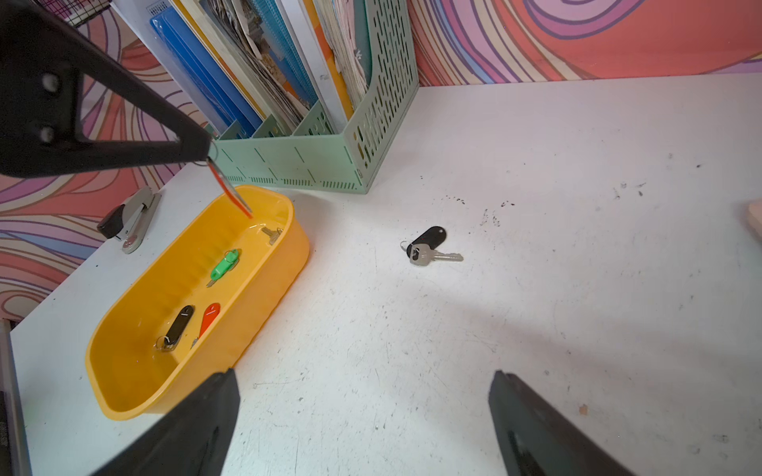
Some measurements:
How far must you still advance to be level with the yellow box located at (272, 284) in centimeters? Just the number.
17.7

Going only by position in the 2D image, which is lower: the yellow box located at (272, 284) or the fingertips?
the fingertips

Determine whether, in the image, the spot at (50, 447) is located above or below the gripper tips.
below

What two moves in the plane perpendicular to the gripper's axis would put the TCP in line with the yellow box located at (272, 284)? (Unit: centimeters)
left 10.7, down 8.6

